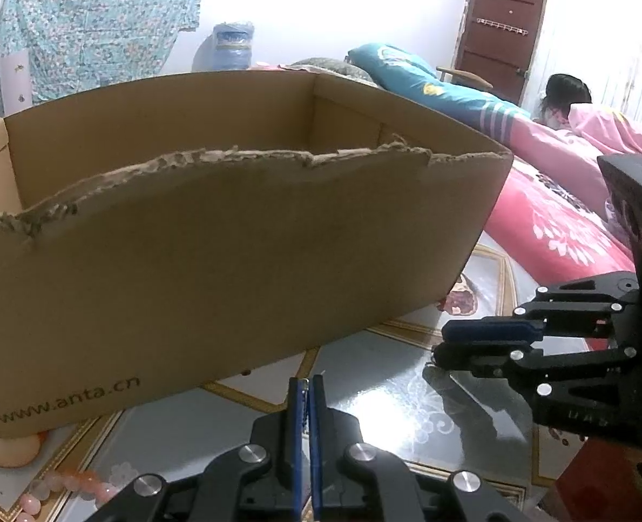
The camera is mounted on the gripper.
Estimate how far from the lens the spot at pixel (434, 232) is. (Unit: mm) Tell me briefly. 160 mm from the camera.
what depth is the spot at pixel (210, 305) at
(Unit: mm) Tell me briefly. It's about 113 mm away.
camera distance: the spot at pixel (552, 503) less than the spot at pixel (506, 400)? yes
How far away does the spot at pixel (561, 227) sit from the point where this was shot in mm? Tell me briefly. 310 mm from the camera.
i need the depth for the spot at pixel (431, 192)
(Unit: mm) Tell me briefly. The camera is 137 mm from the spot at pixel (431, 192).
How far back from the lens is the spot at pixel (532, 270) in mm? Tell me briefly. It's about 287 mm away.
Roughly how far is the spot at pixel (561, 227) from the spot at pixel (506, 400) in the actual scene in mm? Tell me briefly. 255 mm
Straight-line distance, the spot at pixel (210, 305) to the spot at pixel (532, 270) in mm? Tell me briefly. approx 307 mm
